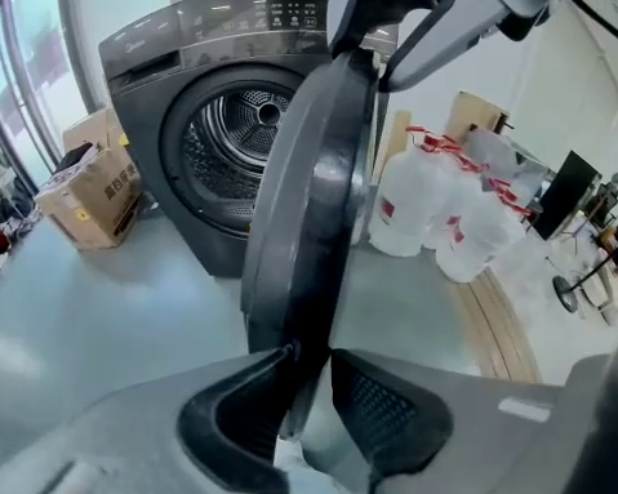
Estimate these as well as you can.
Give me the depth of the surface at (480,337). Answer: 673 millimetres
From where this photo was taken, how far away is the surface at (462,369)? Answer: 589 millimetres
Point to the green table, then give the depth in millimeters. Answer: green table not found
